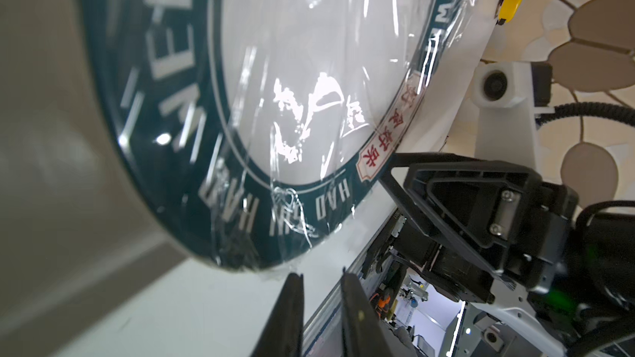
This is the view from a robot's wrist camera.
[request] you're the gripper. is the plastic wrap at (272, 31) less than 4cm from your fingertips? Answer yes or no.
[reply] No.
